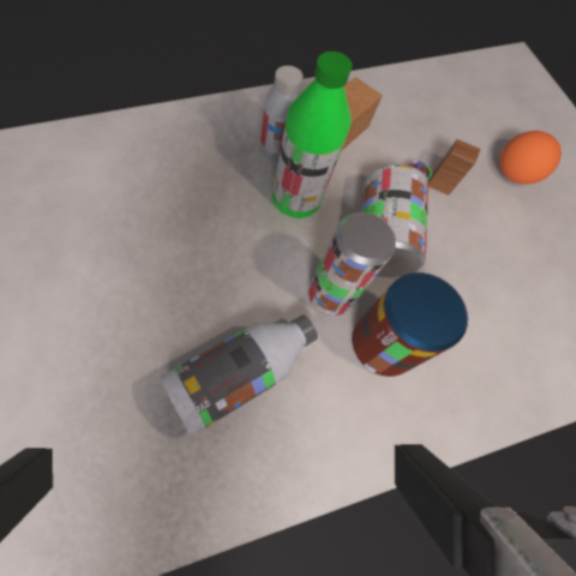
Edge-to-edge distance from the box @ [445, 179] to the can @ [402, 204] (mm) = 44
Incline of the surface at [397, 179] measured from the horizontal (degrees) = 15
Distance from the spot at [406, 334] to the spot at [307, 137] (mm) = 203
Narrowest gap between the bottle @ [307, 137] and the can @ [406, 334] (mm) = 142
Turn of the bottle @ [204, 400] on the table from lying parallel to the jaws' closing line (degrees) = 31
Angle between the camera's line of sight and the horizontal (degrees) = 65
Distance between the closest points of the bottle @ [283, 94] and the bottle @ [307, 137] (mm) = 28
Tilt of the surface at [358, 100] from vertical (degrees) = 90
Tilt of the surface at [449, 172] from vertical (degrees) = 0
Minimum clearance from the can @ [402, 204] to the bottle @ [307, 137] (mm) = 43
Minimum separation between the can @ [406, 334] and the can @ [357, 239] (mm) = 16
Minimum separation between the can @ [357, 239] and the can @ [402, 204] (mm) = 15
